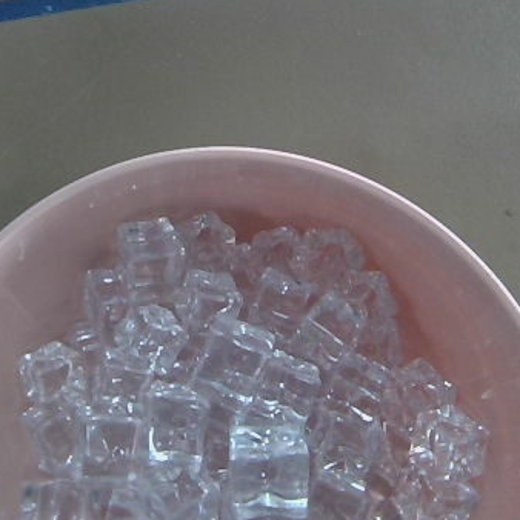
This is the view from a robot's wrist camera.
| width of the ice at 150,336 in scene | 0.9 inches |
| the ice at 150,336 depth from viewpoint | 10.3 inches |
